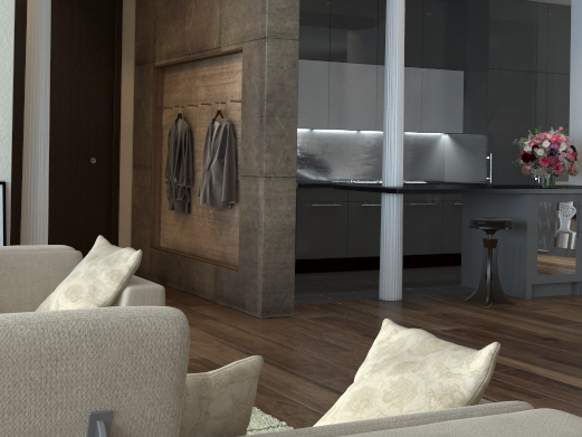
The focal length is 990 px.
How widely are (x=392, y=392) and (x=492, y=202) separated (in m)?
6.68

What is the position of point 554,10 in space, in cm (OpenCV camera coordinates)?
(306, -240, 1127)

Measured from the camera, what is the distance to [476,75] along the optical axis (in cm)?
1107

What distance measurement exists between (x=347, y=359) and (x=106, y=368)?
4.43m

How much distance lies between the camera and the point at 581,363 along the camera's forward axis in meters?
5.81

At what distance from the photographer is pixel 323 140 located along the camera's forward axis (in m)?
10.9

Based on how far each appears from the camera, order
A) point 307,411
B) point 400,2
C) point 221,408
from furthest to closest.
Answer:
point 400,2
point 307,411
point 221,408

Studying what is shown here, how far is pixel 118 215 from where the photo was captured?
31.8 ft

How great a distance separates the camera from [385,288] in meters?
8.24

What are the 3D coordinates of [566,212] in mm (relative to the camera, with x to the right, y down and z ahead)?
(2405, -49, 8600)

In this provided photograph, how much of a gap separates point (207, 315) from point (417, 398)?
16.9 ft

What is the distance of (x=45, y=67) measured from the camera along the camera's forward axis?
680cm

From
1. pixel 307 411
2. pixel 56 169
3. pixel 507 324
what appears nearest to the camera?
pixel 307 411

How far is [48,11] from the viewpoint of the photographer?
679cm

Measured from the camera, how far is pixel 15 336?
144 centimetres

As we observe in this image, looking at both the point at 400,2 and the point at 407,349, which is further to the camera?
the point at 400,2

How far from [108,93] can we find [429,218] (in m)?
3.62

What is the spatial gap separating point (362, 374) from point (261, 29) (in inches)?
197

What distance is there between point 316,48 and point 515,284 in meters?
3.39

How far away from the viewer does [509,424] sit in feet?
6.05

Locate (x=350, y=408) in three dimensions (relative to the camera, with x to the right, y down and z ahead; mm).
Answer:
(140, 447, 2376)

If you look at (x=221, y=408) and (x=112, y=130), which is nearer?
(x=221, y=408)
